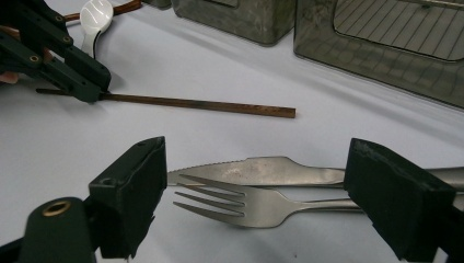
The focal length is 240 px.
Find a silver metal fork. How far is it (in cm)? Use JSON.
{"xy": [262, 207], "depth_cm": 13.4}
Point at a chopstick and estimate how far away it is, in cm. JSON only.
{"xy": [246, 109], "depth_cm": 18.0}
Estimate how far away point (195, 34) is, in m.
0.26
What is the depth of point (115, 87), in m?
0.23
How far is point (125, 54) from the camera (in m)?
0.26
